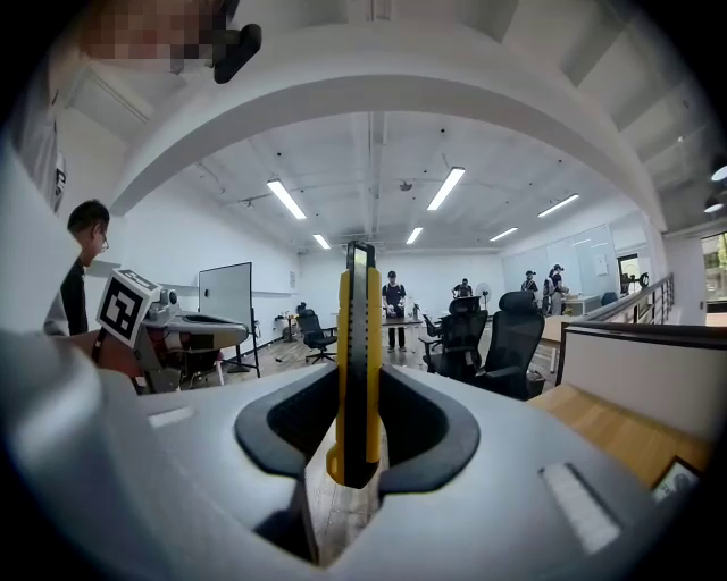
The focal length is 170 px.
**Question:** When you look at this photo, can you tell me which of the two, point (312, 296) or point (464, 326), is positioned farther away from the camera that took it?
**Answer:** Point (312, 296)

**Question:** In this picture, how far from the camera is the yellow utility knife? (Use absent if it's out of view.)
**Answer:** 0.10 meters

